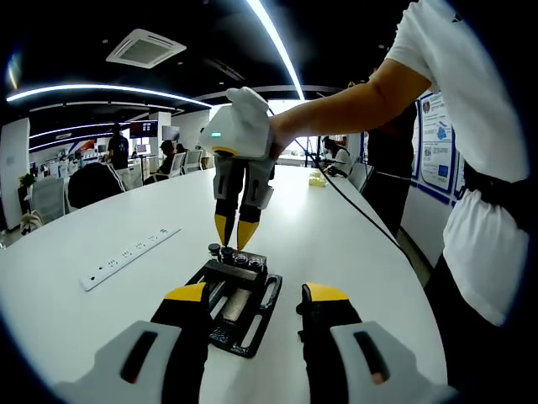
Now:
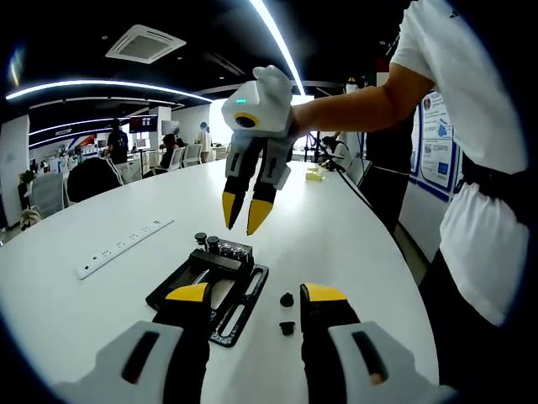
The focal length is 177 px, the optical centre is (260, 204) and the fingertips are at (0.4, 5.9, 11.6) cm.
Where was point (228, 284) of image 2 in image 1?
[244, 295]
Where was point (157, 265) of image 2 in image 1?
[168, 276]
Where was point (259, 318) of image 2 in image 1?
[276, 327]
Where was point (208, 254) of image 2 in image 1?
[222, 265]
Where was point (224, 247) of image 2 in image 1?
[239, 257]
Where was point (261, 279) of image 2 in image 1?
[276, 288]
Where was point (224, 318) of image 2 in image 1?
[242, 329]
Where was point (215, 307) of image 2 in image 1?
[232, 318]
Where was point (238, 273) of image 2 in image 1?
[254, 284]
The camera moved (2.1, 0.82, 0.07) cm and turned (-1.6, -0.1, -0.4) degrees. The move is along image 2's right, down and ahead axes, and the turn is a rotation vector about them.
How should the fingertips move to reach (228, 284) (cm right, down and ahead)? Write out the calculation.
Match in image 1: (244, 295)
Lens distortion: too large to triangulate
Depth ≈ 21.2 cm
Right of the camera ≈ -4.3 cm
Down from the camera ≈ 10.6 cm
From the fingertips = (right, down, depth) − fingertips = (-4.3, 10.6, 21.2) − (0.4, 5.9, 11.6) = (-4.7, 4.7, 9.6) cm
If I closed now, would that point be between the fingertips? no
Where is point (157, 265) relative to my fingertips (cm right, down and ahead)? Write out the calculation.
Match in image 1: (168, 276)
Lens distortion: too large to triangulate
Depth ≈ 26.2 cm
Right of the camera ≈ -18.3 cm
Down from the camera ≈ 10.9 cm
From the fingertips = (right, down, depth) − fingertips = (-18.3, 10.9, 26.2) − (0.4, 5.9, 11.6) = (-18.7, 5.0, 14.6) cm
If I closed now, would that point be between the fingertips? no
